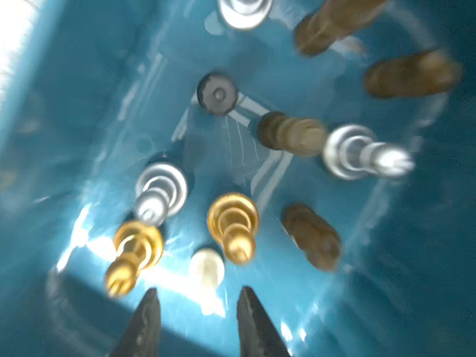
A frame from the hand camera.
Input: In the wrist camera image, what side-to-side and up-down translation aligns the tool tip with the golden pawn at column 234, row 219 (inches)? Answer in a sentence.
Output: Pointing the fingers straight at the golden pawn at column 234, row 219 calls for a shift of 0.6 inches to the right and 0.1 inches up.
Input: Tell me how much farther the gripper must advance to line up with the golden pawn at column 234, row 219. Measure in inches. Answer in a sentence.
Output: Projected onto the approach axis, the distance from the fingertips to the golden pawn at column 234, row 219 comes to 1.5 inches.
